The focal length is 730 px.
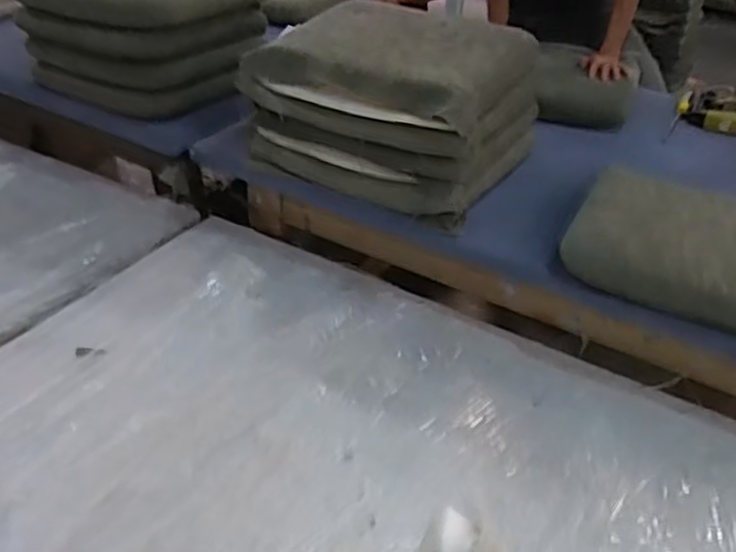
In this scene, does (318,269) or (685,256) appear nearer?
(685,256)

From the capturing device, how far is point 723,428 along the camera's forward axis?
1122 mm

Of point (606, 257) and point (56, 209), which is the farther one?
point (56, 209)

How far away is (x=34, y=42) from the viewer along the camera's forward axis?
1570 mm

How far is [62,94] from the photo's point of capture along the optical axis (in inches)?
66.19

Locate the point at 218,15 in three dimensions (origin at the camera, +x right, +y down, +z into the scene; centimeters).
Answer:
(-32.8, -57.2, 161.1)

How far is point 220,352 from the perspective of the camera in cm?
117.3

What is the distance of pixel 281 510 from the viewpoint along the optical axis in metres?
0.955

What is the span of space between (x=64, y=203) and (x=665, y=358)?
1218 mm

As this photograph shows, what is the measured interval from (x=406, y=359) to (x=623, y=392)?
34.6 centimetres

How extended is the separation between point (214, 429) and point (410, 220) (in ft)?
1.723

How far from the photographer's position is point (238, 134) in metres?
1.478

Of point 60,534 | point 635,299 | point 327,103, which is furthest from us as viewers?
point 327,103

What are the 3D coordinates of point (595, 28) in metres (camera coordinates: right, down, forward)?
(0.615, -0.671, 2.013)

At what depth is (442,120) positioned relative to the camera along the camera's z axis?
1.176 metres

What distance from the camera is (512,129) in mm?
1420

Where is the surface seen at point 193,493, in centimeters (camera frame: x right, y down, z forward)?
(-23.2, 28.9, 95.8)

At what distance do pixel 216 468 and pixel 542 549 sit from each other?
0.444 metres

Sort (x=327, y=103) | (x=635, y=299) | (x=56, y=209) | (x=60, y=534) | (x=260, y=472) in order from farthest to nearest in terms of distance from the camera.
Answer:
(x=56, y=209), (x=327, y=103), (x=635, y=299), (x=260, y=472), (x=60, y=534)

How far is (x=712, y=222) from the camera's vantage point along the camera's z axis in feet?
4.119

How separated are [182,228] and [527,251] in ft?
2.279

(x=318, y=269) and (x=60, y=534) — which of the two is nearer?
(x=60, y=534)

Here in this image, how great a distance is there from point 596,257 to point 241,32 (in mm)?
968
